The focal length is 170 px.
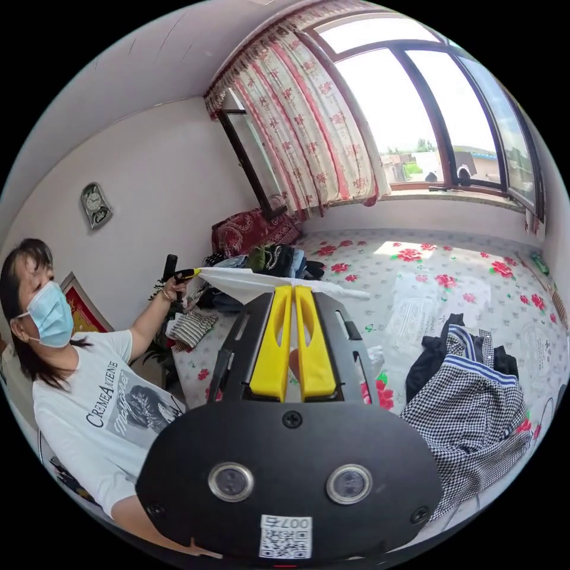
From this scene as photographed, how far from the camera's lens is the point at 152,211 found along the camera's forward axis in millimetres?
1192

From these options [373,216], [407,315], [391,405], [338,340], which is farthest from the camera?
[373,216]

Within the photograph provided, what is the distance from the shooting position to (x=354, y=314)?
2.403 ft

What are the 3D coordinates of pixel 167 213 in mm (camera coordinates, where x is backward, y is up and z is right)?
(-1302, 761, -1175)

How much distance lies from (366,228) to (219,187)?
5.230 ft

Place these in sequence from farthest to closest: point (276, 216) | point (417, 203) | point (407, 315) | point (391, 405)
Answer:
point (276, 216)
point (417, 203)
point (407, 315)
point (391, 405)

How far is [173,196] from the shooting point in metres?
1.297

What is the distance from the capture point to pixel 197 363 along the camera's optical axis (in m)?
0.848

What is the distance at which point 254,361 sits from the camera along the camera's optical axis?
2.70 inches

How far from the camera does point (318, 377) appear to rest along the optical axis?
0.062 metres

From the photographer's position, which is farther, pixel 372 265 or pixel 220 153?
pixel 220 153

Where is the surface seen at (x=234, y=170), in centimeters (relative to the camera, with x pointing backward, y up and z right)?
(-161.7, 141.8, -61.6)

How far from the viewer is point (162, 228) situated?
4.266 feet

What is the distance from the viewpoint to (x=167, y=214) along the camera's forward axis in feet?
4.279

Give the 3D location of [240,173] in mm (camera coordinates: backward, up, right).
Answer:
(-1671, 1397, -554)

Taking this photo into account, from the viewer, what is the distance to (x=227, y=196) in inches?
65.51

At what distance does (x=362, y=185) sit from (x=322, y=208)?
44.4cm

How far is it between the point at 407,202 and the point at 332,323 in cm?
138.2

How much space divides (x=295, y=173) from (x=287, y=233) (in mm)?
610

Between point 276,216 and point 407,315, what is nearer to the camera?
point 407,315

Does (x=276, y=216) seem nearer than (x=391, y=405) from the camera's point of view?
No

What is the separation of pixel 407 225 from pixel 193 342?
1.758m

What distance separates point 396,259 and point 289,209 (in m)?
1.197
